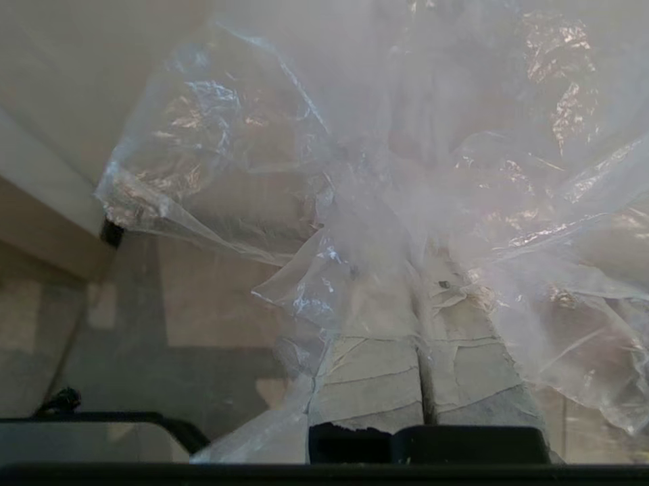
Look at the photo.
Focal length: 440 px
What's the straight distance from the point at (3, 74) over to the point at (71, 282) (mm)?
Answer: 373mm
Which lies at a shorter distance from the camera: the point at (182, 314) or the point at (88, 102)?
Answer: the point at (88, 102)
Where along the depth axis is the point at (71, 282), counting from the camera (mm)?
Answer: 775mm
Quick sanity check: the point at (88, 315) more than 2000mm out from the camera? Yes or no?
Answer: no
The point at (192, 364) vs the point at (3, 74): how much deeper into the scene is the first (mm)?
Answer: 225mm
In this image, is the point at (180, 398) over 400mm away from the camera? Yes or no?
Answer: yes
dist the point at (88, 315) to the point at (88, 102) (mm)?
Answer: 410mm
